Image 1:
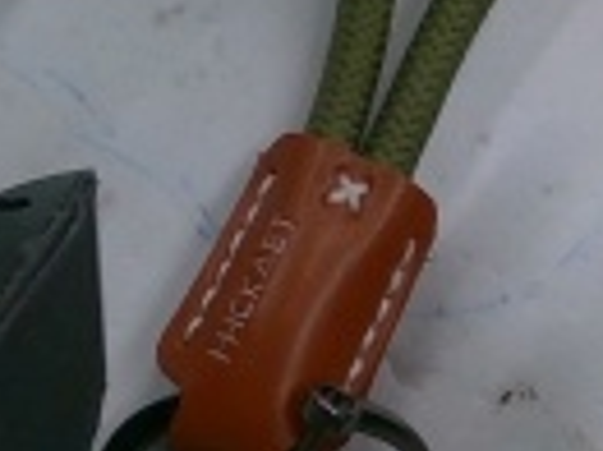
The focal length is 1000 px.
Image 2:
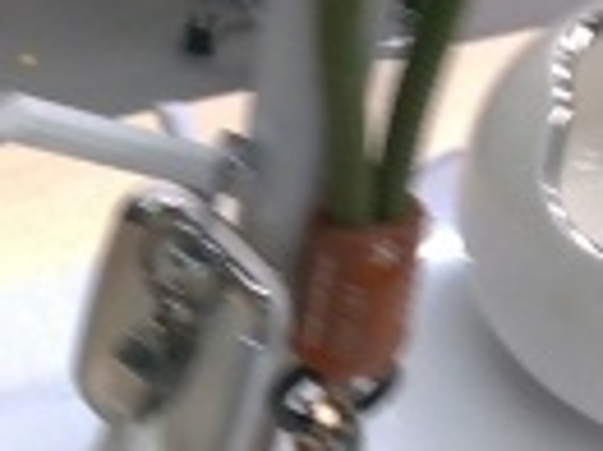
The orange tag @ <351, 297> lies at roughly 7 inches from the camera.
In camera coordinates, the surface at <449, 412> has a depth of 12 inches.
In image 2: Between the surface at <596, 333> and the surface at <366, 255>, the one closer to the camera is the surface at <366, 255>.
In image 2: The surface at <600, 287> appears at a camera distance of 10 inches.
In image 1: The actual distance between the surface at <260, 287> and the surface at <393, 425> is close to 1 inch.
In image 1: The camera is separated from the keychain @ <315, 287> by 4 inches.
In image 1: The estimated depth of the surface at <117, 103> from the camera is 5 inches.
